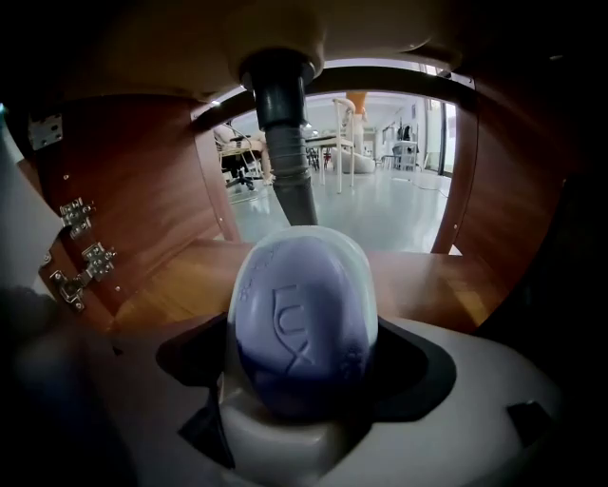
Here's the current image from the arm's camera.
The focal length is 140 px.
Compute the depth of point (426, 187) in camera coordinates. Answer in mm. 1203 mm
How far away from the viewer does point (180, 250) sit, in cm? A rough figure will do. 26 cm
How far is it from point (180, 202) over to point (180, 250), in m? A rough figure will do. 0.11 m
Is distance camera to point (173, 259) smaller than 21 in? yes
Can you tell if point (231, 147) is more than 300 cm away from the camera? no
